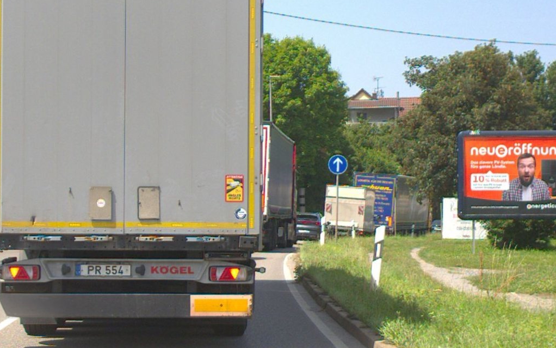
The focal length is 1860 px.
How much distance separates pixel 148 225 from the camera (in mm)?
16885

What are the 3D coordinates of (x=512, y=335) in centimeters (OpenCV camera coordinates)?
(208, 143, 1669)

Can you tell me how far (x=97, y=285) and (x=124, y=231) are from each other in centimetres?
114

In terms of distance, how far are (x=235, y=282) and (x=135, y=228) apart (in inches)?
41.4

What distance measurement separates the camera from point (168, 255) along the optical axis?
20.3m

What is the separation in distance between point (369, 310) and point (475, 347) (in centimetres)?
563

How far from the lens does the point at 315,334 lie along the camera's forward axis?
66.6 feet

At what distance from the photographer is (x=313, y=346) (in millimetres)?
18915

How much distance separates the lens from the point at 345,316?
23726 millimetres

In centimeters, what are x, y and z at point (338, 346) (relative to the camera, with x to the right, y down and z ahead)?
(61, 173, 1889)

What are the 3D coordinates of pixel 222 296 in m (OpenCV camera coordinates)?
(-0.51, 1.13, 17.22)

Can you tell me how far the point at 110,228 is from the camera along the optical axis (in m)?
16.8

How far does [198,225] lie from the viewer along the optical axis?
55.4 ft

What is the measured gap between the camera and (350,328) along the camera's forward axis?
69.9 ft

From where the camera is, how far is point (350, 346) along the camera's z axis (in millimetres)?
18914
